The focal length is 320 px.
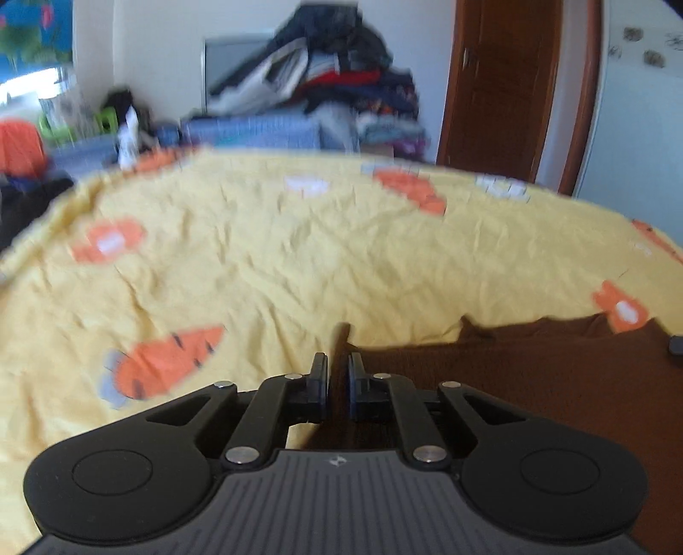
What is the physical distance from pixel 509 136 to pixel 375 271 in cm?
240.4

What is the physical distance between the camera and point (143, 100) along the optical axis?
1.913 meters

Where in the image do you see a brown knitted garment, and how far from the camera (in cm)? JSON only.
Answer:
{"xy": [534, 384], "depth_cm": 16.3}

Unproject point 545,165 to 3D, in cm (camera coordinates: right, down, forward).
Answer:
(163.9, -93.9, 199.2)

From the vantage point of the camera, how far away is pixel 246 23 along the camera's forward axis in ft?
5.246

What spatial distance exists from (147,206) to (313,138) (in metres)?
0.490

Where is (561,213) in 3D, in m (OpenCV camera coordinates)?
(0.373, -0.119, 0.423)

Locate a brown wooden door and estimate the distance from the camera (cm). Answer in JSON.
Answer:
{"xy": [504, 86], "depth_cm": 175.2}

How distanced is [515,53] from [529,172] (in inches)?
38.41

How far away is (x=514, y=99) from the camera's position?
5.900 feet

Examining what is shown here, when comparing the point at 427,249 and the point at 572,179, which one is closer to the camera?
the point at 427,249

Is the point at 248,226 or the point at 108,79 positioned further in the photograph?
the point at 108,79

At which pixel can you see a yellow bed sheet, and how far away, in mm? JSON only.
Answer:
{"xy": [299, 256], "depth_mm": 277}

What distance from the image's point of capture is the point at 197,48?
1.703 meters

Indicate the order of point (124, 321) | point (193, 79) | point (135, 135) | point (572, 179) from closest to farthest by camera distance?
point (124, 321)
point (135, 135)
point (572, 179)
point (193, 79)

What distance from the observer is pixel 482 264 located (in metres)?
0.291

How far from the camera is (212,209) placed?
34.1 centimetres

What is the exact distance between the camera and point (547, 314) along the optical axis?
237 millimetres

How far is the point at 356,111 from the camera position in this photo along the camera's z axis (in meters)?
1.639

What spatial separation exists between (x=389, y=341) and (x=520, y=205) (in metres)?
0.362
